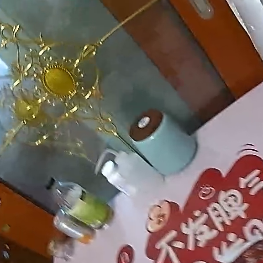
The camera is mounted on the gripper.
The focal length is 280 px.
Check if the teal canister seen at [165, 144] is closer to camera than the dark brown packet seen at [250, 259]. no
Could you estimate how far the spot at [82, 193] is from the camera (inches)? No need to be exact. 26 inches.
I want to know how far the spot at [243, 35] is from the camera. Use inches. No need to be exact. It's about 24 inches away.
How far back from the lens is the spot at [61, 105] (inches)? No need to be exact. The depth is 26 inches.
How far are the spot at [61, 105] and the dark brown packet seen at [250, 259] from each other (inches)? No need to be exact. Close to 20 inches.
Work out how far the spot at [250, 142] is from the camera's viewpoint. Use inches. No need to be exact. Close to 22 inches.
Checking: how far is the spot at [194, 161] from my camera right now (inches)? No need to be exact. 25 inches, roughly.
What is the depth value of the spot at [60, 55] (inches)? No need to be exact. Estimated at 24 inches.
